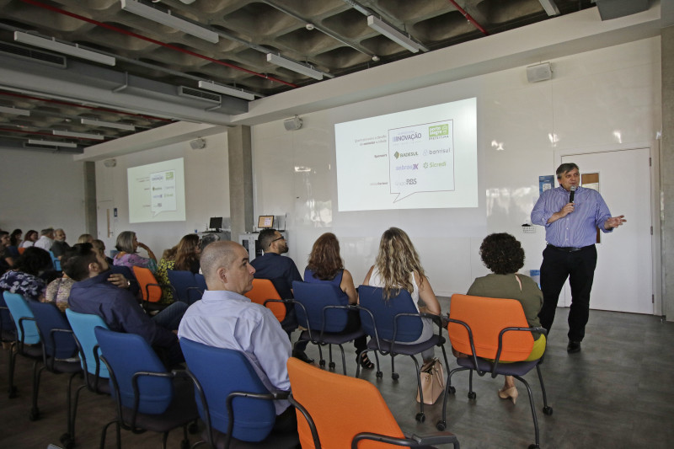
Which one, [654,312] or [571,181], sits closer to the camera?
[571,181]

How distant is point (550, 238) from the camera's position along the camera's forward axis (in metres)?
3.71

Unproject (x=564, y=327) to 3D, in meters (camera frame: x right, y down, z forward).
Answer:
(2.45, 1.10, 4.47)

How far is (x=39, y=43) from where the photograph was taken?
509 centimetres

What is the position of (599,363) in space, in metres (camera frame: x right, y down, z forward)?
(2.11, 1.12, 3.35)

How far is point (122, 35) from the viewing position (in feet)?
19.0

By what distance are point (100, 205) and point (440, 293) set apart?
452 inches

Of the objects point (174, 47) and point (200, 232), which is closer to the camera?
point (174, 47)

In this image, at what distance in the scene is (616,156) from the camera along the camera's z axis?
505 cm

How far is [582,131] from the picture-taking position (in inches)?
208

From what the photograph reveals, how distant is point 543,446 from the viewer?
2189 millimetres

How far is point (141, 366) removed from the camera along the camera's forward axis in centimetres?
176

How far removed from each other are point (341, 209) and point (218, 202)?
3549mm

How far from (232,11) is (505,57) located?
11.4 ft

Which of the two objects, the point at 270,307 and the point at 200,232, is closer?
the point at 270,307

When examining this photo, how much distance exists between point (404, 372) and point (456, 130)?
4.10 m

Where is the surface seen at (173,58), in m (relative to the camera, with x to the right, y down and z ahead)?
(-2.52, -2.57, 6.45)

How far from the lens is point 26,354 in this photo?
114 inches

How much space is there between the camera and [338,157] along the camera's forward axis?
24.9 feet

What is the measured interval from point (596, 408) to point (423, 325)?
3.86 ft

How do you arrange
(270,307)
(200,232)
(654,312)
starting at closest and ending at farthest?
1. (270,307)
2. (654,312)
3. (200,232)

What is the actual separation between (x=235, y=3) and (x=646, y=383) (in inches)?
207

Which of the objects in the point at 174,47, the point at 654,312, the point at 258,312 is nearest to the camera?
the point at 258,312
